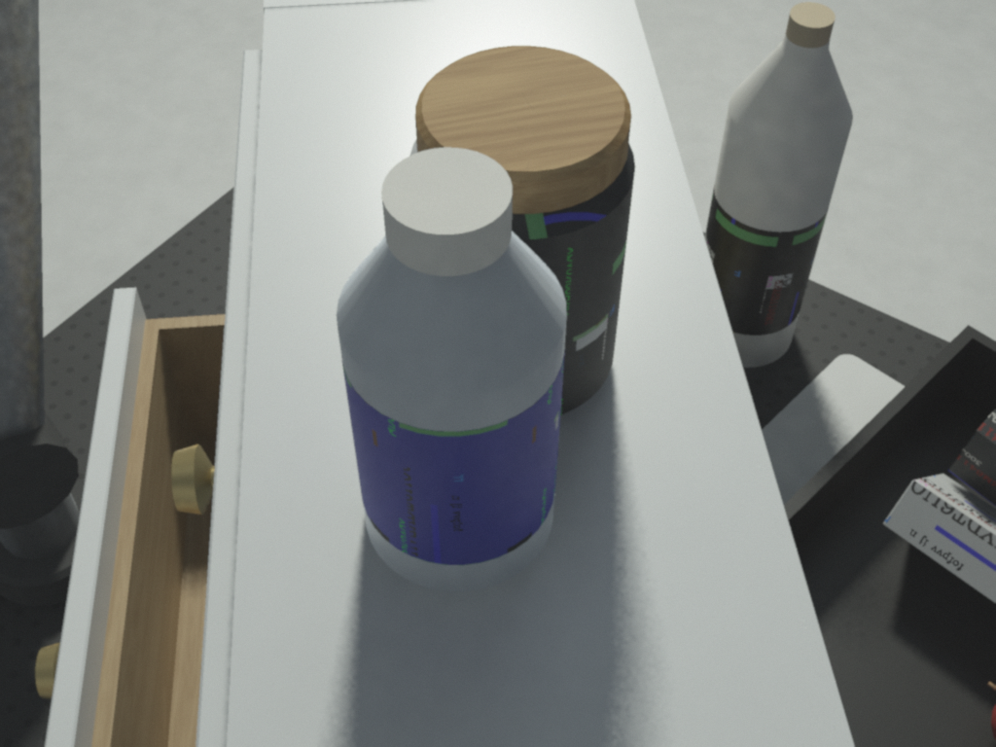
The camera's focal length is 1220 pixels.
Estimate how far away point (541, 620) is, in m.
0.354
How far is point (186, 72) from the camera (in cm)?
267.8
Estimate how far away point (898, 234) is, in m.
2.348
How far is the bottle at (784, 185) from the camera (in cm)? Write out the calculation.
Actual size ~ 8.6 cm
Opposite edges: (717, 167), (830, 199)
Size in pixels = sqrt((830 - 717)**2 + (199 - 167)**2) = 117 px
Depth = focal length * actual size / size in pixels = 1220 * 8.6 / 117 = 89.7 cm
